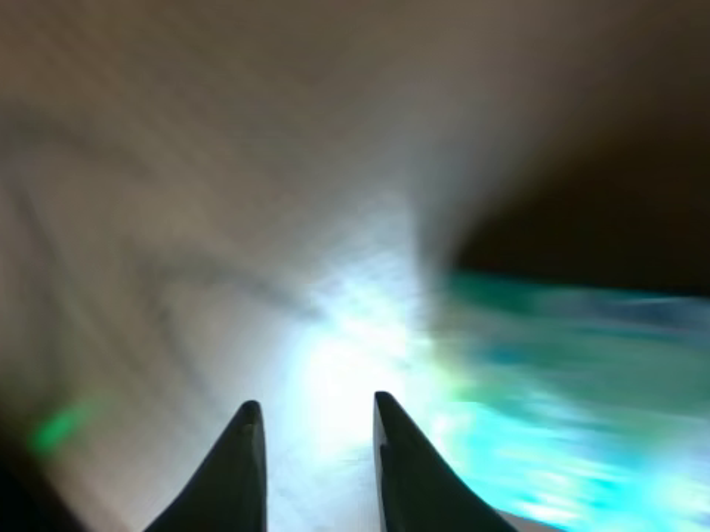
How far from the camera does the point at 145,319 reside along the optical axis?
6.89 inches

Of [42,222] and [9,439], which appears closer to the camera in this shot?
[42,222]

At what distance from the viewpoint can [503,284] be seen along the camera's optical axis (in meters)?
0.13

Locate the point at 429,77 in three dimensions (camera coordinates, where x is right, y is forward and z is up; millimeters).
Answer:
(18, 120, 47)

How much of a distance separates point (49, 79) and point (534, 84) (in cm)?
15.8

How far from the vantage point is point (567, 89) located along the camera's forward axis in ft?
0.37

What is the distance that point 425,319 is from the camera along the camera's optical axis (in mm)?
138

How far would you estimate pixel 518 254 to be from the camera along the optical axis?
12.6cm

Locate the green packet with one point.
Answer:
(607, 430)

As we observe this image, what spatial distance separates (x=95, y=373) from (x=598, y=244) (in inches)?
7.49

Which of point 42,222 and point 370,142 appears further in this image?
point 42,222

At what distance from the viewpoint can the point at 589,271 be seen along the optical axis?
0.399ft

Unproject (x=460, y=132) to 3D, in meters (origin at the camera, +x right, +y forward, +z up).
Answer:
(0.026, 0.122, 0.033)

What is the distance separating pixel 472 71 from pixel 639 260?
2.31 inches

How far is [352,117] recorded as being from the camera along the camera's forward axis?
0.13 meters

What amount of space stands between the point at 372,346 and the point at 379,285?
0.02m

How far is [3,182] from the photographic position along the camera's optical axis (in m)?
0.18

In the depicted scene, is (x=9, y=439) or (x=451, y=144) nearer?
(x=451, y=144)
